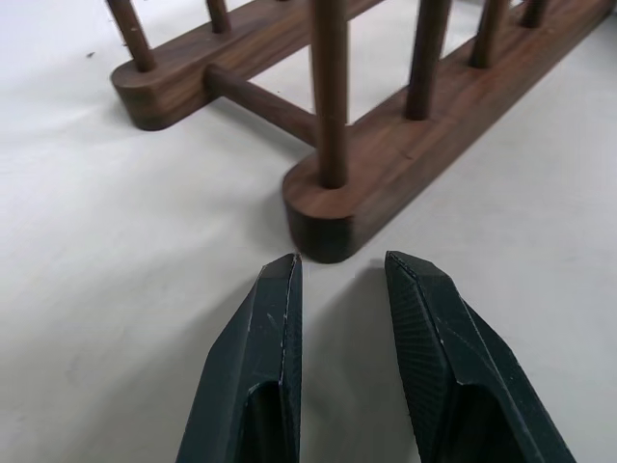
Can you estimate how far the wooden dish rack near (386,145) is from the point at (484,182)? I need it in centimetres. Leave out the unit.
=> 3.9
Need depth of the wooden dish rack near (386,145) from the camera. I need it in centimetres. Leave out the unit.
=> 10.9
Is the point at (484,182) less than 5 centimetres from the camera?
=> no
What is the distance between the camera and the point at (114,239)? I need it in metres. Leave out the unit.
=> 0.119
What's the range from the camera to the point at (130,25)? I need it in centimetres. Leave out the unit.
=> 14.2
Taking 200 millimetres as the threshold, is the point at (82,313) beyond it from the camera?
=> no
